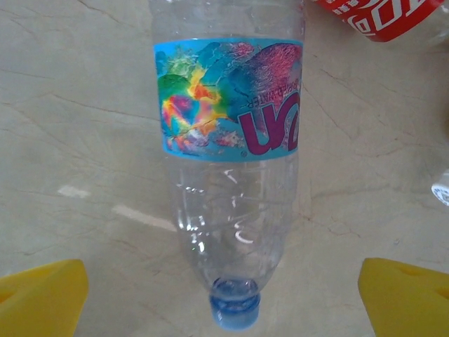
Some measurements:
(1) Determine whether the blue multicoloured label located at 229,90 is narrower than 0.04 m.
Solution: Nope.
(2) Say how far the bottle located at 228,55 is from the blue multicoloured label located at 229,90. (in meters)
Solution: 0.013 m.
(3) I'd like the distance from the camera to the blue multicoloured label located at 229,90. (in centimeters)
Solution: 10.5 cm.
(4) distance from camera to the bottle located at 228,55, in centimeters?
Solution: 10.2 cm.
